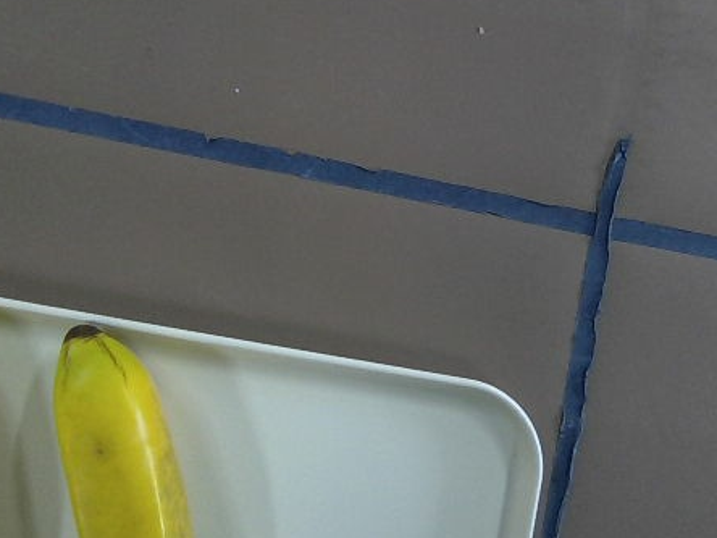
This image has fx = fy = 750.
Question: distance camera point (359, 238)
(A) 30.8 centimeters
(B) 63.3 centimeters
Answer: (A) 30.8 centimeters

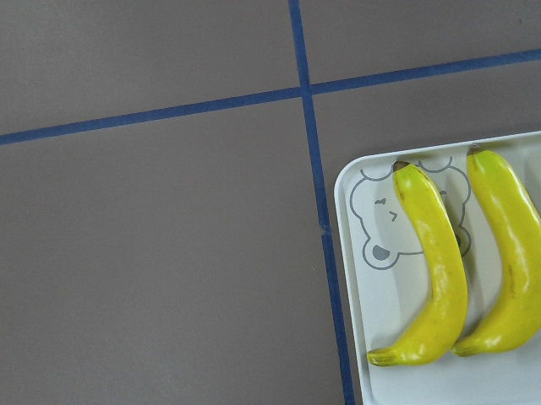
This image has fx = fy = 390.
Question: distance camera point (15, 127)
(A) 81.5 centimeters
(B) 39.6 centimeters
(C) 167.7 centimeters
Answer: (B) 39.6 centimeters

